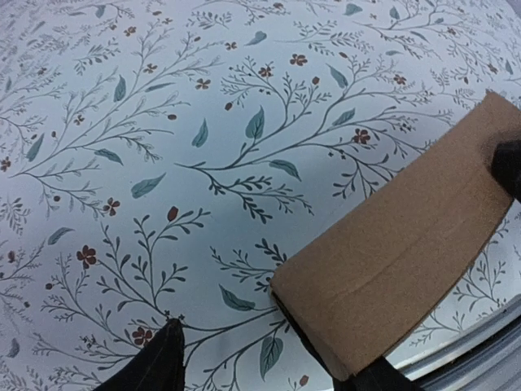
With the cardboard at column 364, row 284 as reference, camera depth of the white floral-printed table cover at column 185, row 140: farther.
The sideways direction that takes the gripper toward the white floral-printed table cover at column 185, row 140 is left.
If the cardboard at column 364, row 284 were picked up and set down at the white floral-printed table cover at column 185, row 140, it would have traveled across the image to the left.
